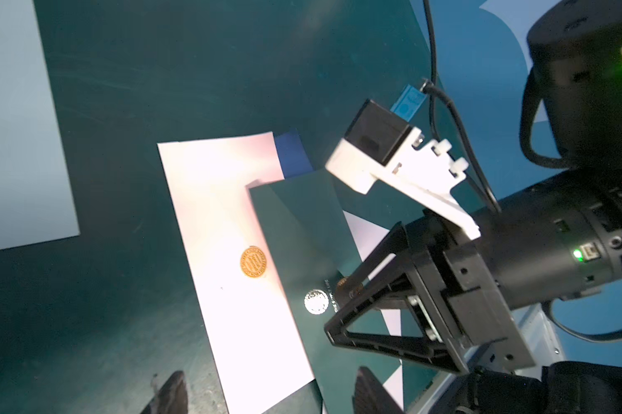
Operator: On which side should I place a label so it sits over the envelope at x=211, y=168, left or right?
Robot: Left
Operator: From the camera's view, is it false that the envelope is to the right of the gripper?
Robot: Yes
